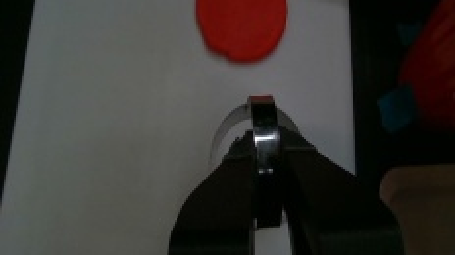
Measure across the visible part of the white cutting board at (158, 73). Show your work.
Actual span ≈ 27.6 cm
Edge pixels: (24, 73), (350, 73)
Span in pixels = 350 − 24 = 326 px
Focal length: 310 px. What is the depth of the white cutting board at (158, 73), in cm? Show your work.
Depth = focal length × actual span / span in pixels = 310 × 27.6 / 326 = 26.2 cm
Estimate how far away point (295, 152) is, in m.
0.113
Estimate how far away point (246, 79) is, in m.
0.262
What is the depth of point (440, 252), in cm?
24.3
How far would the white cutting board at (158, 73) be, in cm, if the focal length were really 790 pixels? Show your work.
Depth = focal length × actual span / span in pixels = 790 × 27.6 / 326 = 66.9 cm
